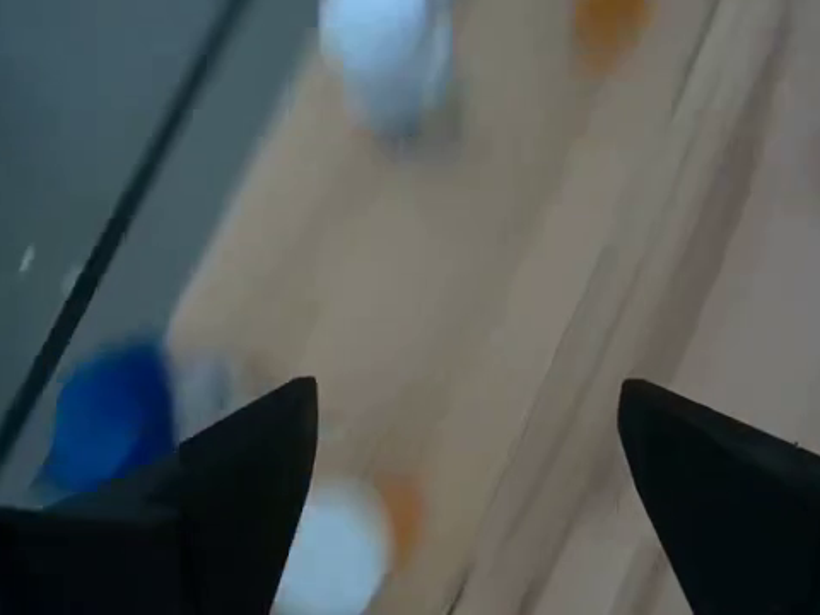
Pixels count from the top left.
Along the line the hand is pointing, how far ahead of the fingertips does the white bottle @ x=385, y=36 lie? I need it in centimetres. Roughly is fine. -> About 15 centimetres
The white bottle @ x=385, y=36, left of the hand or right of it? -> Left
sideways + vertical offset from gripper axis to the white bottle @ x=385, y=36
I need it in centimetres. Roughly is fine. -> 3 centimetres left, then 8 centimetres up
